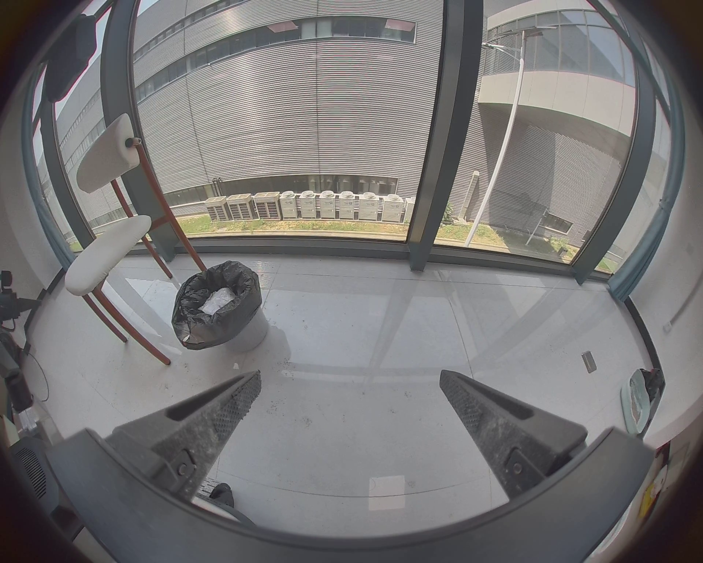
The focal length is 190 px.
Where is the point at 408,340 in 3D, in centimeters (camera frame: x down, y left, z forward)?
(20.9, -21.1, 65.8)

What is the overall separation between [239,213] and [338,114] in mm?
686

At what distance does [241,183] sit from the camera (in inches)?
30.62

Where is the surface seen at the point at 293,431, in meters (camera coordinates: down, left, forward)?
(0.424, 0.161, 0.443)

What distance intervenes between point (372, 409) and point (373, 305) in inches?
15.30

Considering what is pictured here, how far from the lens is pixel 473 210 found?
2.673ft

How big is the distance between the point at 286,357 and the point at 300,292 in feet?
0.940

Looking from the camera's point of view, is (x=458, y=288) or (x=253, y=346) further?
(x=458, y=288)

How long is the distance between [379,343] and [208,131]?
1.155m

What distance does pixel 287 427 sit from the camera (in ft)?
1.473

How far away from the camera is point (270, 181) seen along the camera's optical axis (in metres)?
0.778

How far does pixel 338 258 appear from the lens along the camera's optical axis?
952 millimetres

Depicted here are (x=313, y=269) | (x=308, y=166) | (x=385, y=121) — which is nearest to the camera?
(x=385, y=121)

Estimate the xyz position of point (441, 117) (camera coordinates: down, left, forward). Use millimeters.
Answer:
(-581, -322, 502)

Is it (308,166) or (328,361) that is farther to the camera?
(308,166)

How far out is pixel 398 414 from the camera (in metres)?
0.484

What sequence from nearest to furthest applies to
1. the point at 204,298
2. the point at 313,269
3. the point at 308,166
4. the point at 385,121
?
the point at 204,298, the point at 385,121, the point at 308,166, the point at 313,269

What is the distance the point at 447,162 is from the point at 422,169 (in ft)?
0.598

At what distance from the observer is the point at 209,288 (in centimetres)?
53.0

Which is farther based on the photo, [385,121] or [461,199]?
[461,199]

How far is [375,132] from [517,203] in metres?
0.798

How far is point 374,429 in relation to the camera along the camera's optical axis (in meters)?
0.458

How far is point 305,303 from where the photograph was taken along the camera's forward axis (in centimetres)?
75.6
